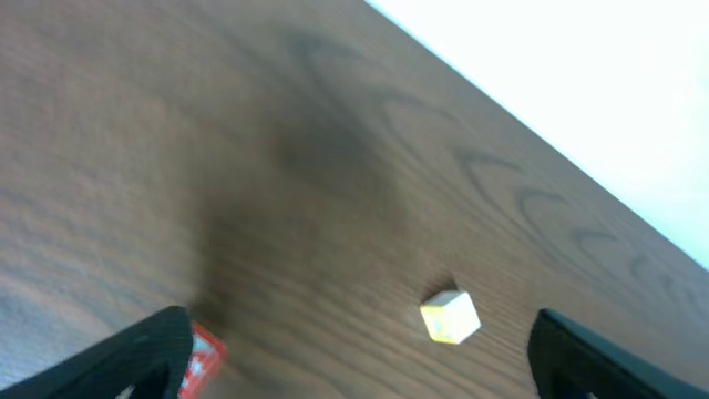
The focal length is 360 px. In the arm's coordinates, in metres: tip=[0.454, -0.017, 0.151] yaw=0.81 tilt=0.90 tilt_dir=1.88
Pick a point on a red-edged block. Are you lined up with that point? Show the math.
Red-edged block: at (207, 356)
Spot straight below the gripper: (224, 316)
Error right in the image ~ -0.013 m
Error up in the image ~ -0.020 m
Image right, in the arm's axes = (cos(yaw), sin(yaw)) = (cos(0.81), sin(0.81)) = (0.689, 0.724)
Image up, in the arm's axes = (-sin(yaw), cos(yaw)) = (-0.724, 0.689)
Move = error right * image right + error up * image up = -0.013 * (0.689, 0.724) + (-0.020) * (-0.724, 0.689) = (0.006, -0.023) m
Target = tip + move = (0.454, -0.017) + (0.006, -0.023) = (0.460, -0.040) m
Distance to move = sqrt(0.006**2 + (-0.023)**2) = 0.024 m
Lined up (within 0.02 m)? 0.024 >= 0.02, so no
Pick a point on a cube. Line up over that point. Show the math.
Cube: at (449, 311)
Spot straight below the gripper: (224, 316)
Error right in the image ~ 0.164 m
Error up in the image ~ 0.004 m
Image right, in the arm's axes = (cos(yaw), sin(yaw)) = (cos(0.81), sin(0.81)) = (0.689, 0.724)
Image up, in the arm's axes = (-sin(yaw), cos(yaw)) = (-0.724, 0.689)
Move = error right * image right + error up * image up = 0.164 * (0.689, 0.724) + 0.004 * (-0.724, 0.689) = (0.110, 0.121) m
Target = tip + move = (0.454, -0.017) + (0.110, 0.121) = (0.564, 0.104) m
Distance to move = sqrt(0.110**2 + 0.121**2) = 0.164 m
Lined up already (within 0.02 m)? 0.164 >= 0.02, so no
